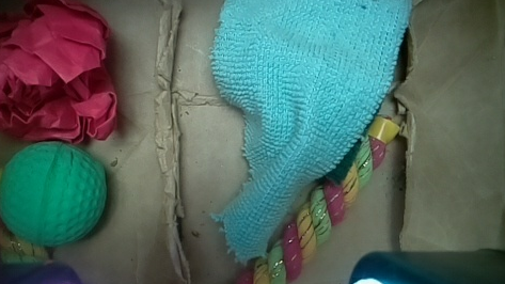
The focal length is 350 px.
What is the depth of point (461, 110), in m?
0.159
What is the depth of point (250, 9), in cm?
13.2
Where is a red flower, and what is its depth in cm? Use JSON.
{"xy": [42, 78], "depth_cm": 10.9}
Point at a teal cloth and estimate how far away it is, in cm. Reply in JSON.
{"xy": [316, 52], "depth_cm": 12.3}
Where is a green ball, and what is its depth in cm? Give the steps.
Pixel: (52, 192)
Opposite edges: (42, 245), (61, 142)
Span in pixels = √((61 − 42)² + (245 − 142)²) = 105 px
Actual span ≈ 4.0 cm
Depth = focal length × actual span ÷ span in pixels = 350 × 4.0 ÷ 105 = 13.3 cm
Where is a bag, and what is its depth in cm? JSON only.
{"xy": [480, 158], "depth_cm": 16.1}
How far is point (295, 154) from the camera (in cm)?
12.4
